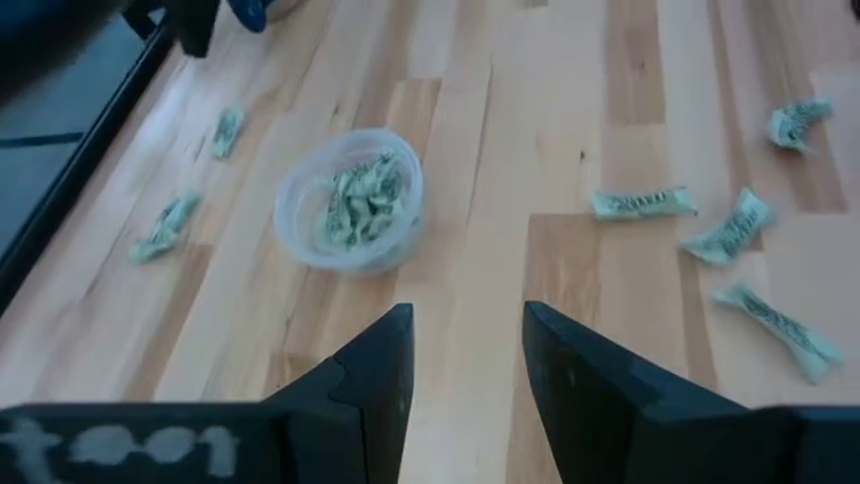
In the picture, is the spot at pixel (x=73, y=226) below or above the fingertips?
Above
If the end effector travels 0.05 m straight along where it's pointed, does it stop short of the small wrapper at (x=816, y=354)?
Yes
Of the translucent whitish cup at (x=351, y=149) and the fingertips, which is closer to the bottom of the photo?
The fingertips
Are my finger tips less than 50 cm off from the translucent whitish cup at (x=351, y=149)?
Yes
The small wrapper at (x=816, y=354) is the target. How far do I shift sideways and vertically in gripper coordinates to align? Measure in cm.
17.9 cm right, then 6.7 cm down
